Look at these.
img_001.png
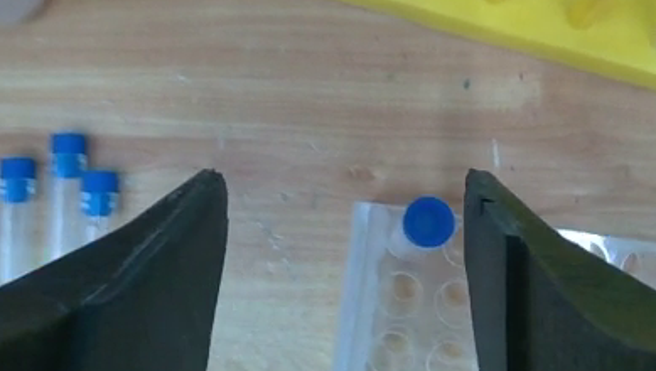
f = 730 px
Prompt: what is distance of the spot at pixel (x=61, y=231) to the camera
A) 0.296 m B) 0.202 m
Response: A

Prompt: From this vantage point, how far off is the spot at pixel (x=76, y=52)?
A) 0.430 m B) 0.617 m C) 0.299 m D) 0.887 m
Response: C

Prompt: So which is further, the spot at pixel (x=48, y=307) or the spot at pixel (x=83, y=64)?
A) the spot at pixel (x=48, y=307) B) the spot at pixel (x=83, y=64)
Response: B

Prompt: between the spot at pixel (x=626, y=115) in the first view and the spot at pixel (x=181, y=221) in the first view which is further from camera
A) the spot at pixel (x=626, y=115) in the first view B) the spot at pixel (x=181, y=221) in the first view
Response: A

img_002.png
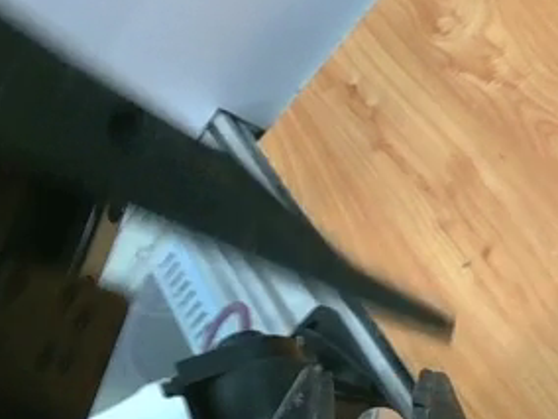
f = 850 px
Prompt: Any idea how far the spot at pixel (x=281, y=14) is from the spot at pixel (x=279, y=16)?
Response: 0.002 m

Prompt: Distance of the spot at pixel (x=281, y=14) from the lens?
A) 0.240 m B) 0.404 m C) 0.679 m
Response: C

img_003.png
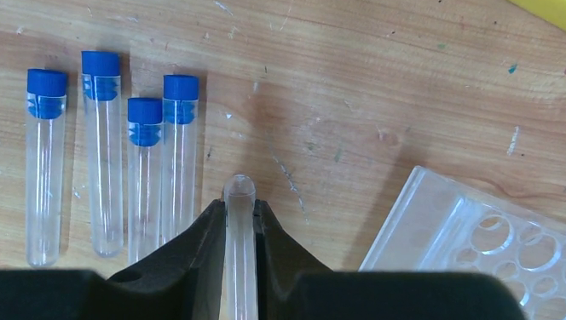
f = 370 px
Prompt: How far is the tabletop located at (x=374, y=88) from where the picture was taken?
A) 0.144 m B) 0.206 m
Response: A

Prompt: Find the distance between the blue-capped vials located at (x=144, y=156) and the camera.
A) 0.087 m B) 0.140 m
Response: B

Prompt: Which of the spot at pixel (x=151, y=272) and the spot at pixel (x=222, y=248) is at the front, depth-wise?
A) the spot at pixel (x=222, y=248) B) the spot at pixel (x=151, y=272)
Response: B

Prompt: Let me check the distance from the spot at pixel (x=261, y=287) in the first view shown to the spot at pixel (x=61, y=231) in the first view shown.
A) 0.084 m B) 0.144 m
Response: A

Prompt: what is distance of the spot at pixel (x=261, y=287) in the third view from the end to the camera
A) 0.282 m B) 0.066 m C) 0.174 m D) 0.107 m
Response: A

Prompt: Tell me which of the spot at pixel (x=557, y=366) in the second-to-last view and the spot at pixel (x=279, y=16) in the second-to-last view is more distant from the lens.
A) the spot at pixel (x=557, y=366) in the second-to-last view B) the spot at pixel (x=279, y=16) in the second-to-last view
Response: B

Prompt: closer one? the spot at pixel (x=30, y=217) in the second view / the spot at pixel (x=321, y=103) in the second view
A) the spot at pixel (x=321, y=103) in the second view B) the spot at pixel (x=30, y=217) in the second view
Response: B

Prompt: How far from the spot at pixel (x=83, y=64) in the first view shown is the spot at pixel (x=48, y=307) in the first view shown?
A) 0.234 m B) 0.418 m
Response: A

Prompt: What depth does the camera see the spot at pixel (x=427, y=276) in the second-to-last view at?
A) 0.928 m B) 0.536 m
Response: B

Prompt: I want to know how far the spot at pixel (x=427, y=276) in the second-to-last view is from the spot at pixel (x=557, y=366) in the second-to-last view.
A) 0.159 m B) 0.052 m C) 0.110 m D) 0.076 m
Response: C

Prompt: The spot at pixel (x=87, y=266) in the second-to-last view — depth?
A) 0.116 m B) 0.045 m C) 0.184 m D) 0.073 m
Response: C

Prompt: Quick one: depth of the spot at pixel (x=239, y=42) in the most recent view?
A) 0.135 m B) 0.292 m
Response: A

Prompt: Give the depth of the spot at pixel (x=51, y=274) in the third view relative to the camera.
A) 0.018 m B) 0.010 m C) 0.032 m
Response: C

